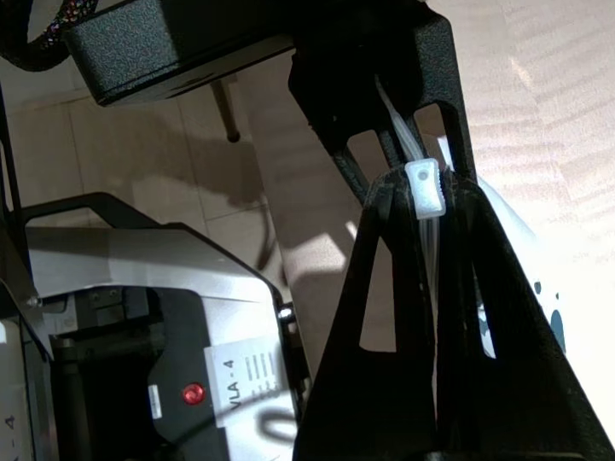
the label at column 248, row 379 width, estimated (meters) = 0.095
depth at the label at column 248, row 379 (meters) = 0.706
